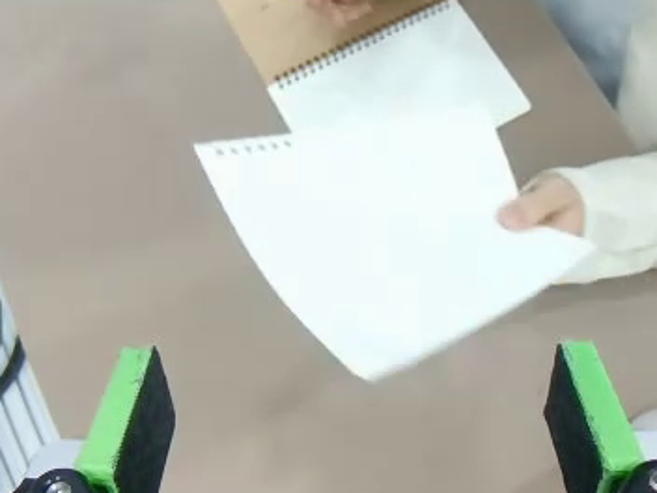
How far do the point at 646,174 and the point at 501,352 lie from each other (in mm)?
191

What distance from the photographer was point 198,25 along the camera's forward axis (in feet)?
2.12

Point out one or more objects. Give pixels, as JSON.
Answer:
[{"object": "paper", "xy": [372, 232]}]

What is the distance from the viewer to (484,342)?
55.6cm

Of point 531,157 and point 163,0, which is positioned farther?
point 163,0

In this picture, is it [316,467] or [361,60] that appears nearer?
[316,467]

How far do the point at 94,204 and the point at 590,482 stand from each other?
570 mm

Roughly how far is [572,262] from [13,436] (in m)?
0.62

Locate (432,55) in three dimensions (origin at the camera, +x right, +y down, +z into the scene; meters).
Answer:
(0.096, -0.182, 0.622)

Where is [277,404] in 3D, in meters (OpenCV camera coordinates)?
(-0.044, 0.131, 0.555)

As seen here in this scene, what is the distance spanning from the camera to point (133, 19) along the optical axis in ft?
2.14

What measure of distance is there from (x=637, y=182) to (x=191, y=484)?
0.44 m

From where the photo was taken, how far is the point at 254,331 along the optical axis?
0.57 m

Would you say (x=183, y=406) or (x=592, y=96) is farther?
(x=592, y=96)

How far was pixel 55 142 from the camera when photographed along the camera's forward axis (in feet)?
2.05

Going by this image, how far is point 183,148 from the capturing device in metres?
0.61

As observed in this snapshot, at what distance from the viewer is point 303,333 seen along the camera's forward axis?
56.8 cm

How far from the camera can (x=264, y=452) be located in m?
0.55
